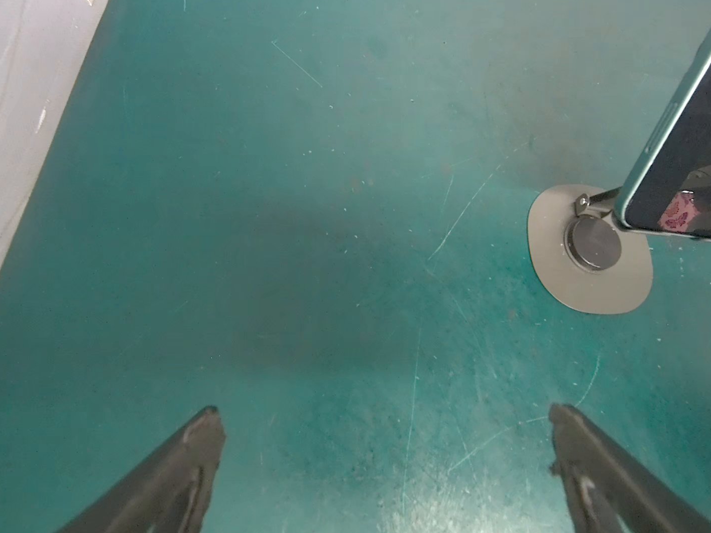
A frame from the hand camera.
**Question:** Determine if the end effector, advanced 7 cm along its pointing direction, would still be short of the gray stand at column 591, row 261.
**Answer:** Yes.

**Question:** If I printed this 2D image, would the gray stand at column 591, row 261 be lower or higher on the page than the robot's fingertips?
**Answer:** Higher.

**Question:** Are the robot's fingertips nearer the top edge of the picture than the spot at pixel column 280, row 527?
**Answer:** Yes.

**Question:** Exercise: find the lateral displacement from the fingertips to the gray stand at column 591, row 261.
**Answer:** Right by 13.1 cm.

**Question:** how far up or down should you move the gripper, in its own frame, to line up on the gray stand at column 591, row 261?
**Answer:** Down by 2.0 cm.

